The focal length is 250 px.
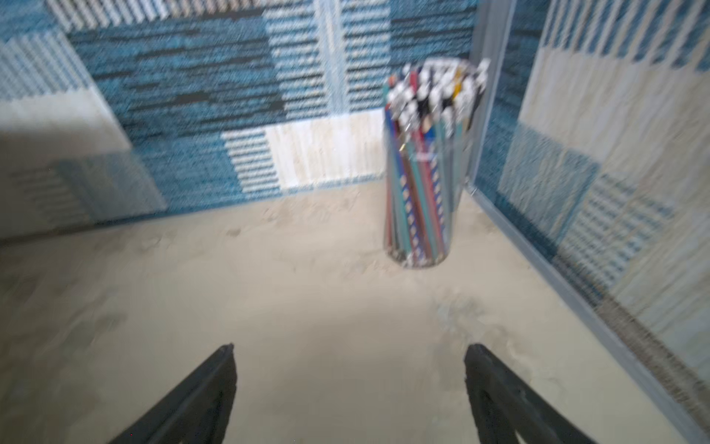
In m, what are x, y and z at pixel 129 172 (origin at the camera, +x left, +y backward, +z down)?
(0.370, -0.415, -0.074)

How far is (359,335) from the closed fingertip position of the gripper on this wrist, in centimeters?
15.9

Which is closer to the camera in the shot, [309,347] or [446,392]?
[446,392]

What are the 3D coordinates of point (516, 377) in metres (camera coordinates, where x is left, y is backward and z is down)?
(-0.051, -0.076, 0.045)

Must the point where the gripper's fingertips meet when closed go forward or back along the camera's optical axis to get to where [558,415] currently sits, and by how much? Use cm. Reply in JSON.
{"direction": "back", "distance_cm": 3.1}

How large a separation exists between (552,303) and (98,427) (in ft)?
1.39

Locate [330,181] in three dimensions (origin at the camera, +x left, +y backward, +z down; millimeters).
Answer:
(39, -476, -68)

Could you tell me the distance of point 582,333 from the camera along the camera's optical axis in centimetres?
22.7

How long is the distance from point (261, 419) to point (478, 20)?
514 millimetres

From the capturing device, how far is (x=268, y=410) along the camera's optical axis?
205 mm

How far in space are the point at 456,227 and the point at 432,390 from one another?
19.8cm

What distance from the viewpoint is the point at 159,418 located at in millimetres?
63

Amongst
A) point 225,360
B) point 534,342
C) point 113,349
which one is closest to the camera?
point 225,360

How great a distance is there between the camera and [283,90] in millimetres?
380

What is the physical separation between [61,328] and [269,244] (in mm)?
238

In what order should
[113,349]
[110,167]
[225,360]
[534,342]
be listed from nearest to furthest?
[225,360] → [534,342] → [113,349] → [110,167]

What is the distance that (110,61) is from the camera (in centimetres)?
33.3

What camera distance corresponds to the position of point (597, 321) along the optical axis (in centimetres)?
27.3

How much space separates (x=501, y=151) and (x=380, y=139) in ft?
0.64

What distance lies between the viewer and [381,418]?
0.637 feet

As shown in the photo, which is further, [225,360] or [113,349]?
[113,349]

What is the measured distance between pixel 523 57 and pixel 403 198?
255 millimetres

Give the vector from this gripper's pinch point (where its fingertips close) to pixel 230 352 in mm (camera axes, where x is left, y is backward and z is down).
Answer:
(45, 4, -5)

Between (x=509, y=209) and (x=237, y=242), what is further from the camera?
(x=509, y=209)

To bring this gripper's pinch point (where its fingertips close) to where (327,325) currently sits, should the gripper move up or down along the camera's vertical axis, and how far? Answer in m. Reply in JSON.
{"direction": "down", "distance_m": 0.050}

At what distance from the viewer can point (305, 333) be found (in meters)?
0.25

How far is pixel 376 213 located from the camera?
0.38 metres
